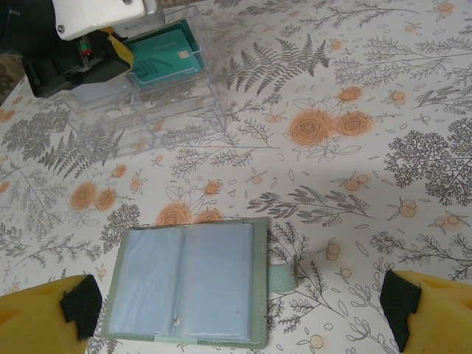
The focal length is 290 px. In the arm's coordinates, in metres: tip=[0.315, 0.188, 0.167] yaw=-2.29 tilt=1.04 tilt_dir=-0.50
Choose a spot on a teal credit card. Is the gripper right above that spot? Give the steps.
Teal credit card: pixel (164, 57)
Going straight down, the gripper lands at: (310, 324)
Offset right in the image ≈ -0.106 m
Offset up in the image ≈ 0.257 m
Image right, in the arm's axes = (cos(yaw), sin(yaw)) = (cos(-2.29), sin(-2.29)) = (-0.659, -0.752)
Image up, in the arm's axes = (-sin(yaw), cos(yaw)) = (0.752, -0.659)
Move = offset right * image right + offset up * image up = -0.106 * (-0.659, -0.752) + 0.257 * (0.752, -0.659) = (0.263, -0.090) m
Goal = tip + move = (0.315, 0.188) + (0.263, -0.090) = (0.578, 0.098) m
Length of the move = sqrt(0.263^2 + (-0.090)^2) = 0.278 m
Lined up (within 0.02 m)? 0.278 >= 0.02, so no
